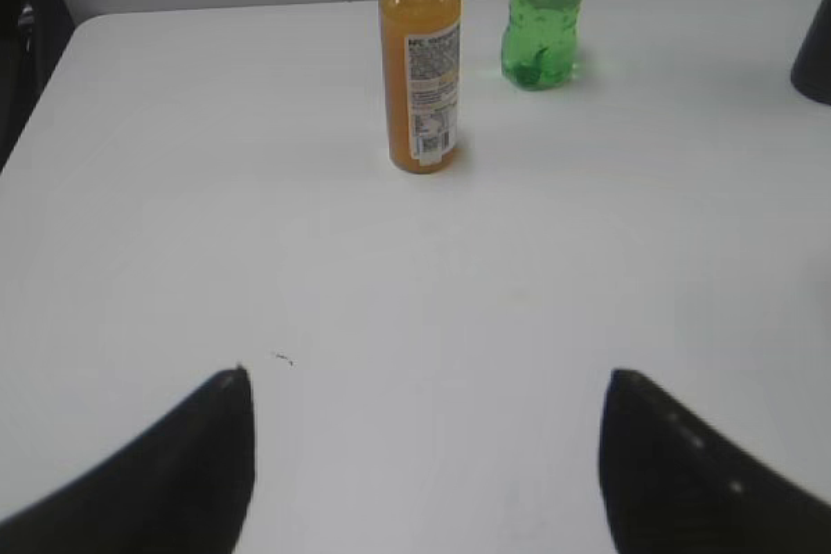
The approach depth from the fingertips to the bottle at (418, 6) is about 333 mm.
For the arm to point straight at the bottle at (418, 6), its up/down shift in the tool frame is 60 mm up.
